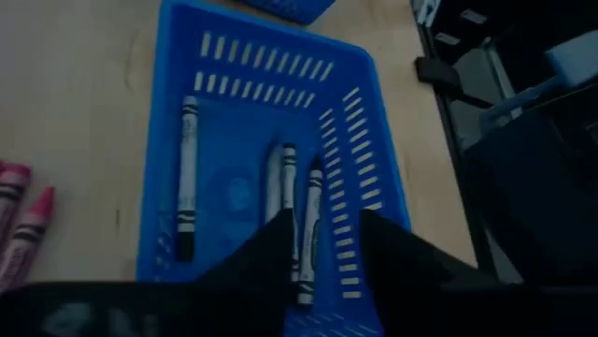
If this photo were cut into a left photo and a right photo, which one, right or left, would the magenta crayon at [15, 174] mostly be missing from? right
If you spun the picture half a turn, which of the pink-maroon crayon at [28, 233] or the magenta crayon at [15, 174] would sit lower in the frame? the magenta crayon
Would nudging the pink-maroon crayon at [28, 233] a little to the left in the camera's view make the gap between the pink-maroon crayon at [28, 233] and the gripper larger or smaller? larger
